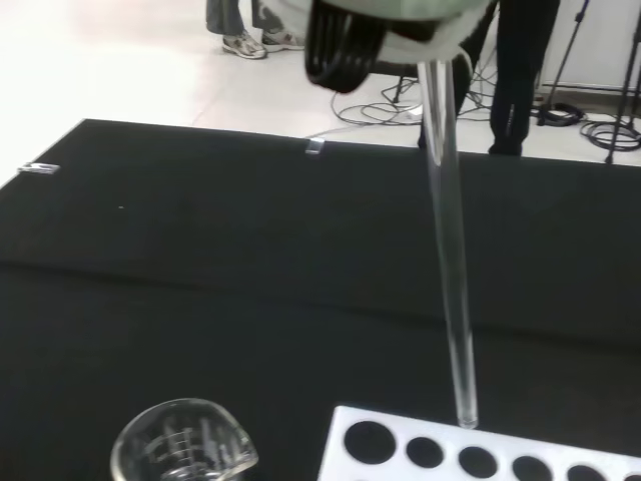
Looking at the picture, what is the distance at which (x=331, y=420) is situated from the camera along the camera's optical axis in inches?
18.27

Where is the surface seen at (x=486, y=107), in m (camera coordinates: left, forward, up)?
(-0.721, 2.725, 0.594)

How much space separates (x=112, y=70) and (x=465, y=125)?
5.806 feet

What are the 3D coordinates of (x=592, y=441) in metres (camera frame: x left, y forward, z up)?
(-0.196, 0.450, -0.146)

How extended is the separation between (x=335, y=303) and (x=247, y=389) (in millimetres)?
125

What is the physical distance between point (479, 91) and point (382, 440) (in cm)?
270.1

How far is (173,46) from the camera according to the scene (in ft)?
11.127

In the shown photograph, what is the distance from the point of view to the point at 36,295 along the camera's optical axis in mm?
581

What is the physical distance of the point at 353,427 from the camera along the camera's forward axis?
35.4cm

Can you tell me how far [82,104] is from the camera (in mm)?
2764

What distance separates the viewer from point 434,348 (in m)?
0.525

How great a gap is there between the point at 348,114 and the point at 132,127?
190.2cm

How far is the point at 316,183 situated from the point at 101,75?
2.647 meters

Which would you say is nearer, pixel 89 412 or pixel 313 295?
pixel 89 412

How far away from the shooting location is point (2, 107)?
2730mm

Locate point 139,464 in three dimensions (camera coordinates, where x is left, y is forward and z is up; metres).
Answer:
(0.104, 0.350, -0.126)

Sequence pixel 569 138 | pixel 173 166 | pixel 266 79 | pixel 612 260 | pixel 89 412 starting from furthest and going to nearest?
1. pixel 266 79
2. pixel 569 138
3. pixel 173 166
4. pixel 612 260
5. pixel 89 412

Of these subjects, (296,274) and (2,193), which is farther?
(2,193)

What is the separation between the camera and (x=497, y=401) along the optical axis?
1.571ft

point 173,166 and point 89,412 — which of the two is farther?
point 173,166

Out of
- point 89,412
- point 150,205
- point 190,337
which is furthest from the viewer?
point 150,205

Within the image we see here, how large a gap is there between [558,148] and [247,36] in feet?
5.784

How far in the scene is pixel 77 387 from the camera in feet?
1.610
